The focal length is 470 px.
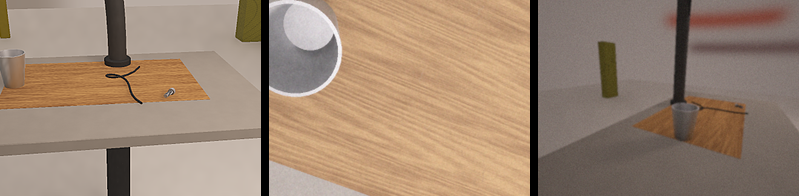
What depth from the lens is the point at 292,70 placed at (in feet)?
1.410

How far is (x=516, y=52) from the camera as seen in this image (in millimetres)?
488

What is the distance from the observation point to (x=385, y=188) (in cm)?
54.2

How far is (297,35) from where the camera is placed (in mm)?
469

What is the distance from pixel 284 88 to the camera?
39.7 cm

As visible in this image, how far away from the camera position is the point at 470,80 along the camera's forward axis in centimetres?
49.7

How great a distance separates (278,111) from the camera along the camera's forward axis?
503 mm
